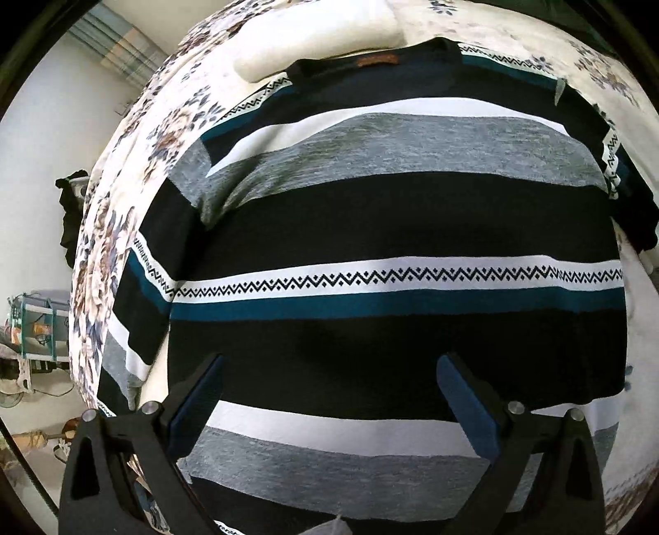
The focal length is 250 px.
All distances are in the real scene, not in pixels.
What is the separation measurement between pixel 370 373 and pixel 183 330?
187 millimetres

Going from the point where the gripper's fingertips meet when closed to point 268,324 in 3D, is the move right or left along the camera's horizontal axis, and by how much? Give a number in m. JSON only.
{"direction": "left", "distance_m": 0.052}

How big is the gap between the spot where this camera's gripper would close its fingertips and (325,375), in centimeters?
5.7

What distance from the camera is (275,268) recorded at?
0.200 meters

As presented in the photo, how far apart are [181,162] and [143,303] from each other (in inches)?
7.30

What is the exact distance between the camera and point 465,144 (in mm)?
173

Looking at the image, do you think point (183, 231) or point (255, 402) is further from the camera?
point (183, 231)

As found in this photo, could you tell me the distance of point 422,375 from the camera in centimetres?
15.5

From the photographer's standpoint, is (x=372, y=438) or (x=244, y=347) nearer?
(x=372, y=438)

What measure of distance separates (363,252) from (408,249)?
0.033m

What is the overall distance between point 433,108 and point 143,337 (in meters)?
0.399

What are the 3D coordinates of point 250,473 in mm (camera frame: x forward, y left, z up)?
(174, 79, -186)

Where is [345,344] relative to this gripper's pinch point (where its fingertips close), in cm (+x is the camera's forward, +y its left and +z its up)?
(4.4, -0.9, -1.3)

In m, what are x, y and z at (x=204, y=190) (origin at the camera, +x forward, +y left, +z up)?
(0.227, 0.136, 0.092)

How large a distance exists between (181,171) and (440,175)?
29.7cm

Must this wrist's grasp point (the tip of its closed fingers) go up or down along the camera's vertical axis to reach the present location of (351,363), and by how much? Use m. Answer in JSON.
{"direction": "down", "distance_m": 0.026}

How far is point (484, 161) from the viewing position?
6.56 inches

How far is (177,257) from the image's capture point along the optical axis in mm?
223

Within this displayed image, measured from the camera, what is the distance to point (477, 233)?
161mm

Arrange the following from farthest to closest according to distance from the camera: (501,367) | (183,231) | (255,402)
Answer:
1. (183,231)
2. (255,402)
3. (501,367)

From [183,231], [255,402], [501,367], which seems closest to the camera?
[501,367]

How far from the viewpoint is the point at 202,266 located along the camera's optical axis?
225mm

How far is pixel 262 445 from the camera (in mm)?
176

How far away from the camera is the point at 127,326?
231 millimetres

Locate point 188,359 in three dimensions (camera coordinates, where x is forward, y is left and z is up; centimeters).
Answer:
(21.1, 14.5, -8.1)

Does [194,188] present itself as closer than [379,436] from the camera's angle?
No

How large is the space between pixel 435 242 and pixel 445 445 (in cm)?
15.1
